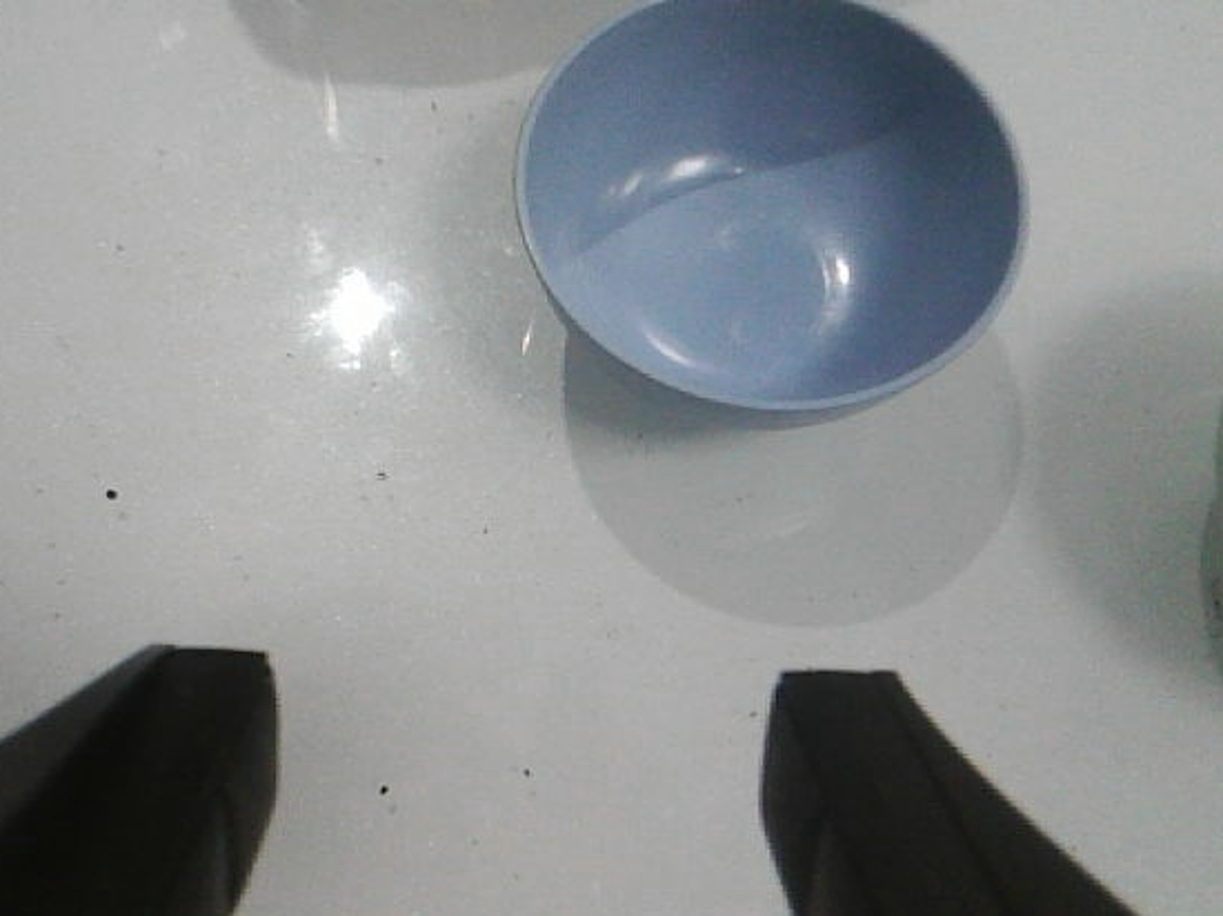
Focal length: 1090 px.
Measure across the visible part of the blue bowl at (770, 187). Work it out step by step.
Physical span ~ 13.0 cm
Edges: (519, 205), (1021, 205)
Span in the image = 1021 - 519 = 502 px
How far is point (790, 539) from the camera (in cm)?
31.0
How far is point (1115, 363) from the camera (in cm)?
32.8
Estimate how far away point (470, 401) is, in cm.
32.5
